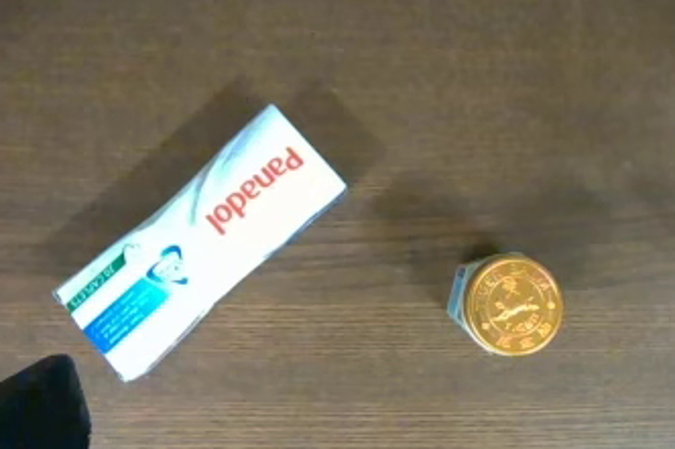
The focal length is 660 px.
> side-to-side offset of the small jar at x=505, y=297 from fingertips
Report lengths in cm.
right: 3.8cm
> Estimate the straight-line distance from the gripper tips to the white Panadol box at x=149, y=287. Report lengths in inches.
8.1in
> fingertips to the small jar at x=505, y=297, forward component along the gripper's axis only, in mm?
140mm
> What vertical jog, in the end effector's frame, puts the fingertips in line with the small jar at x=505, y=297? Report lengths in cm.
down: 9.3cm
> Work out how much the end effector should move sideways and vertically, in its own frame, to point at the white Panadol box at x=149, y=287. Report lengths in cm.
left: 10.7cm and down: 9.6cm
